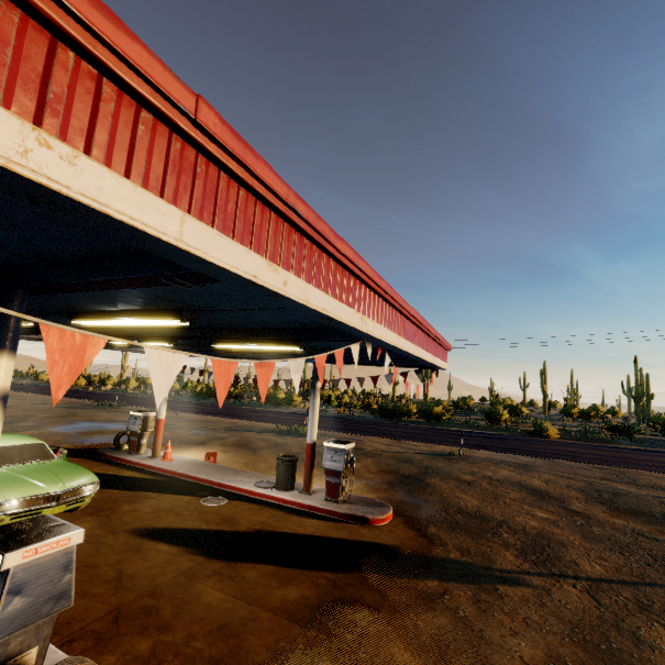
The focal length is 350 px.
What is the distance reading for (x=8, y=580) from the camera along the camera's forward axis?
9.69 ft

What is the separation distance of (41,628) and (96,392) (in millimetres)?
48482

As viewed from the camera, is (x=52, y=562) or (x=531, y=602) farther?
(x=531, y=602)

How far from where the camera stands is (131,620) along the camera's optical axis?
470 cm

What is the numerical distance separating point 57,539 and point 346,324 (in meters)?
3.44

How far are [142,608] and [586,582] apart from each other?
24.7 ft

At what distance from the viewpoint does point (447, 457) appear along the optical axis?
51.3ft

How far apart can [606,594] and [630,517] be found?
5.20m

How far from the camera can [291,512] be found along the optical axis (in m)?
8.90

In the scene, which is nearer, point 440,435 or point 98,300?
point 98,300

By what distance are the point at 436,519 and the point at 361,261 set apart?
316 inches

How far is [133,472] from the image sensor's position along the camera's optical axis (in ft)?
37.4

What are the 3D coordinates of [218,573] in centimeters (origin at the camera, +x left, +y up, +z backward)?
(195, -410, -598)

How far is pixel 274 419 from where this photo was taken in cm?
2565

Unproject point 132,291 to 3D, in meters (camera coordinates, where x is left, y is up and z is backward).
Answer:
(2.55, 0.52, -4.51)

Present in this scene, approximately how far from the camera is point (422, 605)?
554cm

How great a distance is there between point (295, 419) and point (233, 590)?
21238mm

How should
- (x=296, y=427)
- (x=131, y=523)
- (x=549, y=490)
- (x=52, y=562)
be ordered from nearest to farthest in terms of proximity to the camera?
1. (x=52, y=562)
2. (x=131, y=523)
3. (x=549, y=490)
4. (x=296, y=427)

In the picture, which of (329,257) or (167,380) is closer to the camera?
(167,380)

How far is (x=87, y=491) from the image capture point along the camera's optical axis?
7648 mm

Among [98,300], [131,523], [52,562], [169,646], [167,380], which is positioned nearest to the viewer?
[167,380]

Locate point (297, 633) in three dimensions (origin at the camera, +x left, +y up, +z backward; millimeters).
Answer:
(476, -4089, -4751)

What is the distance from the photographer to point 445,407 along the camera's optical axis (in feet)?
133
